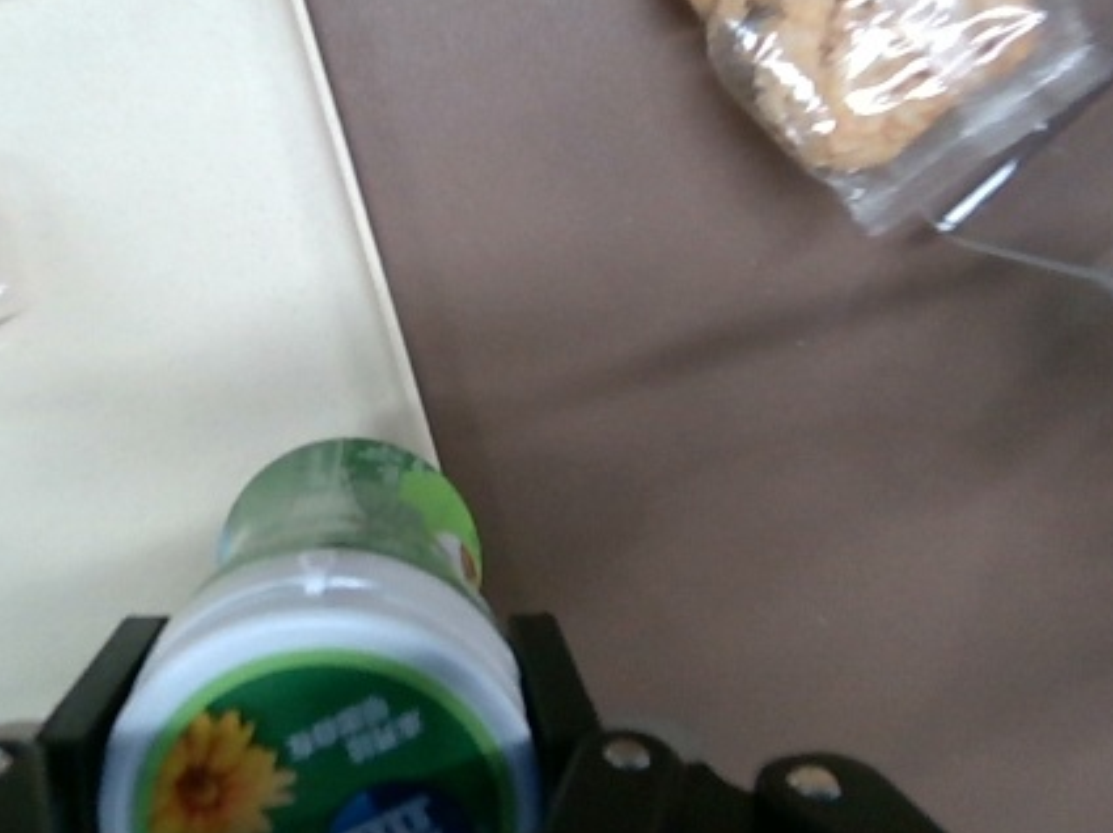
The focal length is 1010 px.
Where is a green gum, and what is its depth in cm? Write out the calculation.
Pixel: (339, 726)
Opposite edges: (134, 684), (519, 684)
Apparent span = 519 - 134 = 385 px
True span ≈ 4.6 cm
Depth = focal length × true span / apparent span = 1010 × 4.6 / 385 = 12.1 cm
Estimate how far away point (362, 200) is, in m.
0.295
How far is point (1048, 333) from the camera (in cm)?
29.8
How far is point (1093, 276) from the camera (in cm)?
29.5
